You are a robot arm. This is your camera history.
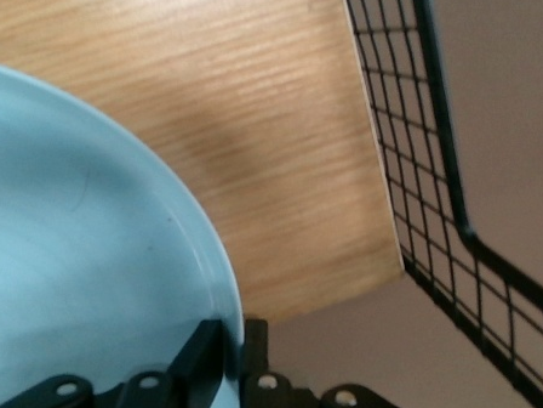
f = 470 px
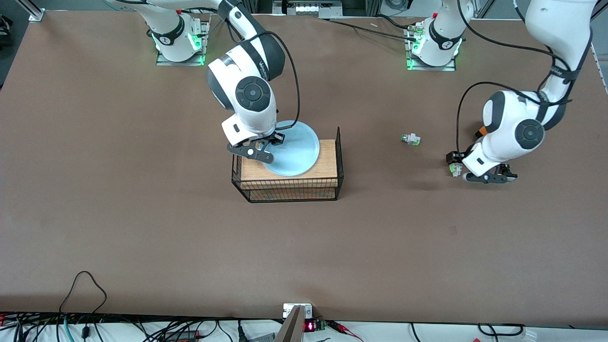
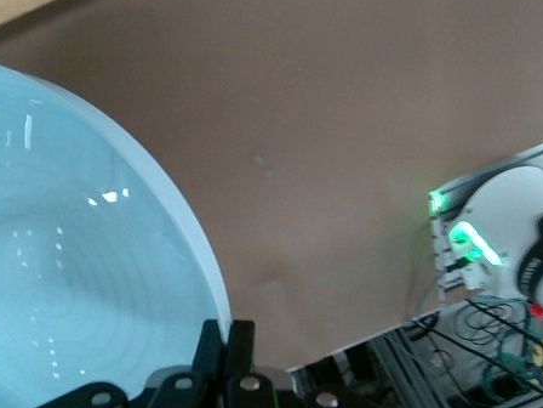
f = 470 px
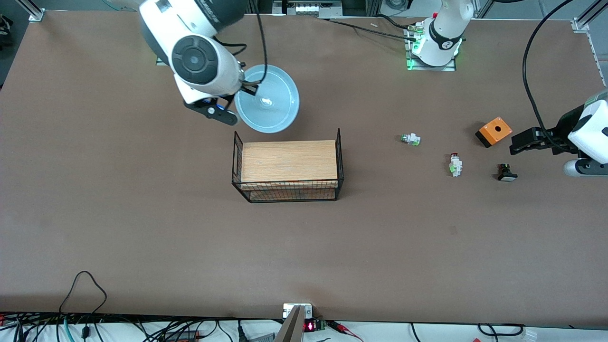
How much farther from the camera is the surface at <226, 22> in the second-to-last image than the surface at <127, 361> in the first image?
287 mm
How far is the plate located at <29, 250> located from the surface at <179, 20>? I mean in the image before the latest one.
~306 mm
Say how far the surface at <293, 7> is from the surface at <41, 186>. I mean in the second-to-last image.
~349 mm
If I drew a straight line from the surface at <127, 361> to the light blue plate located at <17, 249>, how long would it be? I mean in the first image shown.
~49 mm
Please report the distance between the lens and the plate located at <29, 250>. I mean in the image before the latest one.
~184 mm
